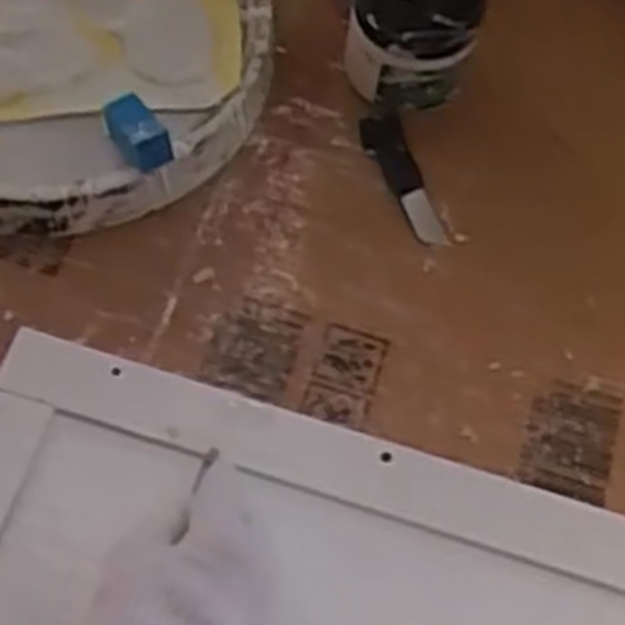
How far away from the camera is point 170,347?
644mm

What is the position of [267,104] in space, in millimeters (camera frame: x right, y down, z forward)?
(-30, -136, 719)

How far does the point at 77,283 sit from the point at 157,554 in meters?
0.207

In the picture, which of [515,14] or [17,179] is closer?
[17,179]

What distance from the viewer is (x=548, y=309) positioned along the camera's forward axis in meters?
0.659

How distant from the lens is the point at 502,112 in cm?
73.8

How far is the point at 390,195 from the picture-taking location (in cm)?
69.3

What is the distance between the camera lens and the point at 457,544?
1.972 feet

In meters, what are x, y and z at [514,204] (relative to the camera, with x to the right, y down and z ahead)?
(0.126, -0.068, 0.692)

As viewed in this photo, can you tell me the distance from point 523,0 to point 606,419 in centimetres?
31.5

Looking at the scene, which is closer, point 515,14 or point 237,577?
point 237,577

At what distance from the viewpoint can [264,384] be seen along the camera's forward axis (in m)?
0.636

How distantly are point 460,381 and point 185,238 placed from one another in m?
0.189

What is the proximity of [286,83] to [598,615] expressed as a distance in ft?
1.265

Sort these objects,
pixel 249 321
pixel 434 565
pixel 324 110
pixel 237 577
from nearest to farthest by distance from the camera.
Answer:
pixel 237 577 < pixel 434 565 < pixel 249 321 < pixel 324 110

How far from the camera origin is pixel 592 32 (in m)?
0.757

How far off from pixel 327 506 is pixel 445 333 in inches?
5.07

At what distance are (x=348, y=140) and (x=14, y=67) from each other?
0.745 ft

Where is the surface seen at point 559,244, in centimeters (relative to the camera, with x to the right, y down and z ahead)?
(14.9, -4.1, 67.0)

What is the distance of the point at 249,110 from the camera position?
705 millimetres

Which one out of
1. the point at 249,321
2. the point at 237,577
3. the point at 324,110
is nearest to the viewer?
the point at 237,577

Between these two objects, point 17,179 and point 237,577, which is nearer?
point 237,577

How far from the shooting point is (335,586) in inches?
23.07
